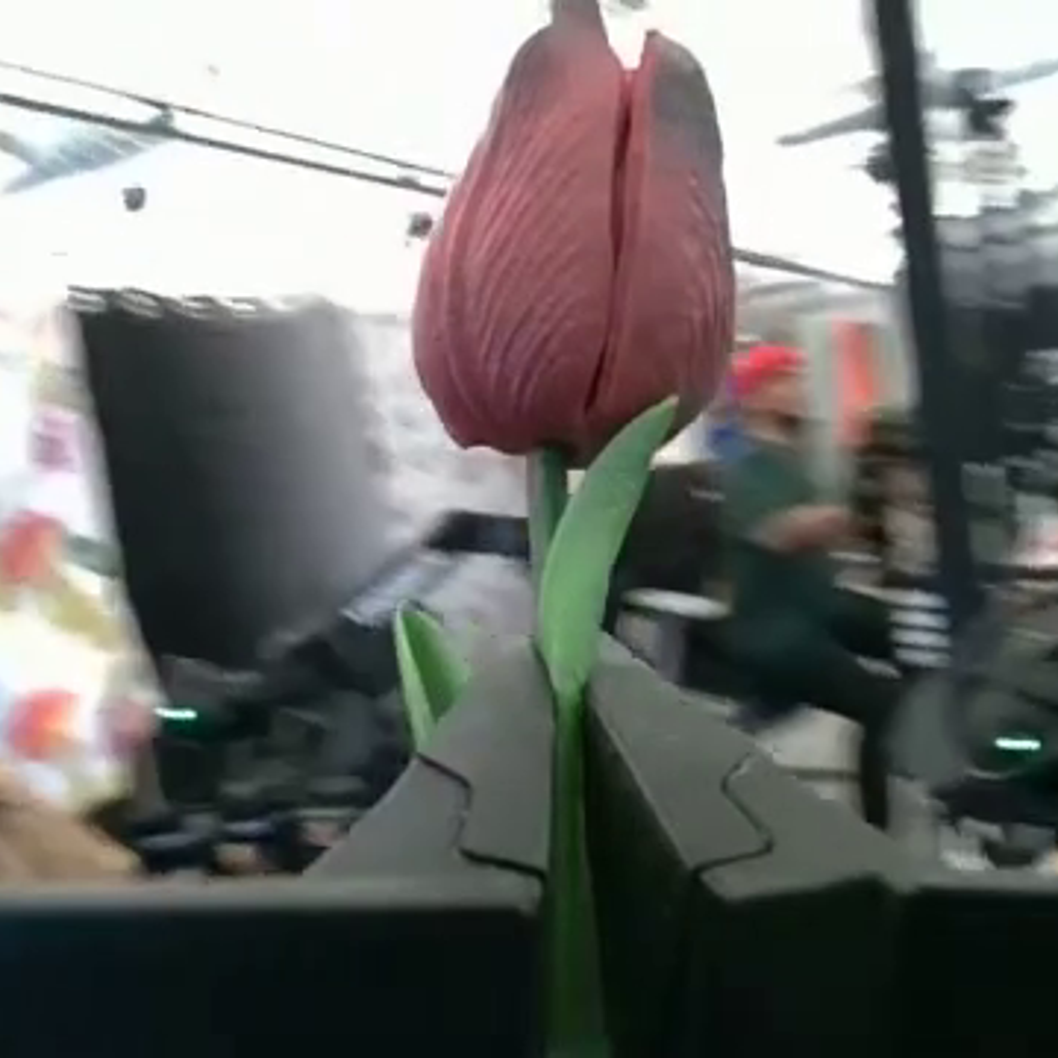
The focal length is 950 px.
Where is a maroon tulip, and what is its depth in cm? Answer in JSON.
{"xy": [571, 318], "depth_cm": 10.8}
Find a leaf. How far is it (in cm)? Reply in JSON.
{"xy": [433, 674], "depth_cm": 12.7}
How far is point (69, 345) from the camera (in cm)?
201.4
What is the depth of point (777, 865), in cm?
5.8
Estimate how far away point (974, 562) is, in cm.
73.4
